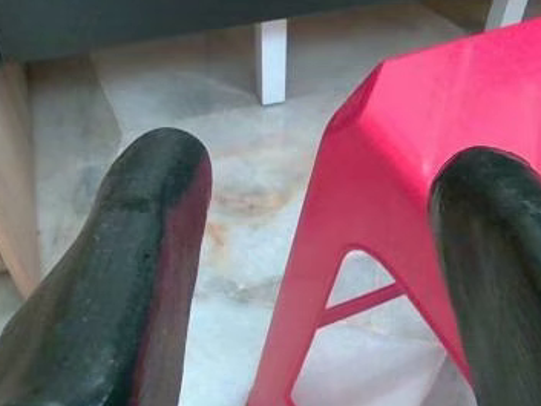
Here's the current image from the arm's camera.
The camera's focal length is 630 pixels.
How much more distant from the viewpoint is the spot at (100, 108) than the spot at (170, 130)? 0.827 meters
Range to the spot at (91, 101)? 0.935 meters
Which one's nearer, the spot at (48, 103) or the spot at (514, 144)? the spot at (514, 144)
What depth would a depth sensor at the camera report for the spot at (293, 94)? 0.949 meters
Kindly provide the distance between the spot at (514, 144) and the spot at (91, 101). 0.782 meters
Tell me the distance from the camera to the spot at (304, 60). 0.999 meters
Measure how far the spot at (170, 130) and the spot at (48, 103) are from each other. 0.900 meters
